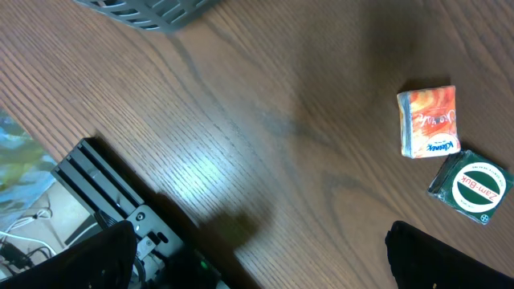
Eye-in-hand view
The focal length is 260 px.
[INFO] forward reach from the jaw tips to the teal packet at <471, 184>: 165 millimeters
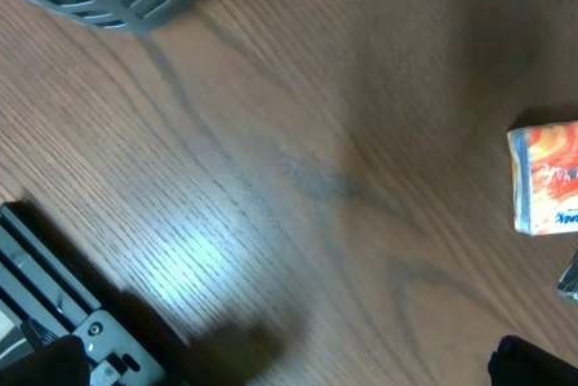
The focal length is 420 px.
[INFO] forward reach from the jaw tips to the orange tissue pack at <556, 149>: 192 millimeters
